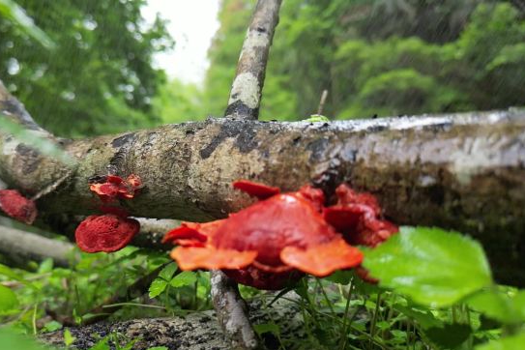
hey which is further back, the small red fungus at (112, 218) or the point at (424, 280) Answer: the small red fungus at (112, 218)
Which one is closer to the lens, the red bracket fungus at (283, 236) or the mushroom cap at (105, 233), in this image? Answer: the red bracket fungus
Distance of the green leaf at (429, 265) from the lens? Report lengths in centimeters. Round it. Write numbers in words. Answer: eighteen centimetres
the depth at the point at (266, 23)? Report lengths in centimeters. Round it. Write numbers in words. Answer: forty-five centimetres
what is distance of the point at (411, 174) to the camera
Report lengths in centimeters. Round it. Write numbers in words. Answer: twenty-two centimetres
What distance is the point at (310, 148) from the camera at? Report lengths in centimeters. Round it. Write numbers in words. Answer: twenty-five centimetres
